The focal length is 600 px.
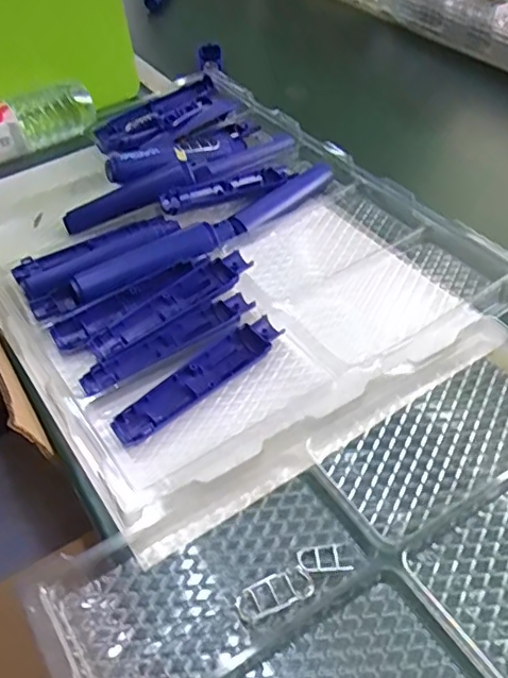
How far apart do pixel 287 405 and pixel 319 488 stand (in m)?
0.075

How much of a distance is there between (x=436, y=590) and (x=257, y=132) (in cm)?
59.1

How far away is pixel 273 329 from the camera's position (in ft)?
1.764

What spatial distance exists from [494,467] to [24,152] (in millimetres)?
668

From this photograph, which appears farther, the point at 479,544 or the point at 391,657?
the point at 479,544

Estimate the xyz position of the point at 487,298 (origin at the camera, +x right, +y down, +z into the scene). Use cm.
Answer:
(21.5, -3.7, 56.2)

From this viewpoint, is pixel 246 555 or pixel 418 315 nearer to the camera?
pixel 246 555

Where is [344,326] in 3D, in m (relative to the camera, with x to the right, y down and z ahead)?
(0.083, -0.011, 0.553)

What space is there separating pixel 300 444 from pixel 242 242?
0.259 meters

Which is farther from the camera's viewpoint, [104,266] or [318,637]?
[104,266]

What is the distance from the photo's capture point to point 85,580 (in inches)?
15.19

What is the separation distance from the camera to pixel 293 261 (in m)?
0.619

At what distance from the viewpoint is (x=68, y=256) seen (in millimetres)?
607

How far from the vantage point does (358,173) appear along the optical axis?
718mm

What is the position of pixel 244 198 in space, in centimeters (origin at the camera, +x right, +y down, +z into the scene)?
(-1.1, -16.1, 70.0)

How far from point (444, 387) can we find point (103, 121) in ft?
1.889

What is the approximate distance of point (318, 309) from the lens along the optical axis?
1.861ft

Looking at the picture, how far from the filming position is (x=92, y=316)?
1.804ft

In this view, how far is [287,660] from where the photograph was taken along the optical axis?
354 millimetres

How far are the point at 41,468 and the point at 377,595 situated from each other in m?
0.611

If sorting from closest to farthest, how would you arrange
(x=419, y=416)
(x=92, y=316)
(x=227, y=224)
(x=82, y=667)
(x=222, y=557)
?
(x=82, y=667), (x=222, y=557), (x=419, y=416), (x=92, y=316), (x=227, y=224)

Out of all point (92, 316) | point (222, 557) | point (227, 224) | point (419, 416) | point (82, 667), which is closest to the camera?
point (82, 667)

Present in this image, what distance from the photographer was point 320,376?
1.682 feet
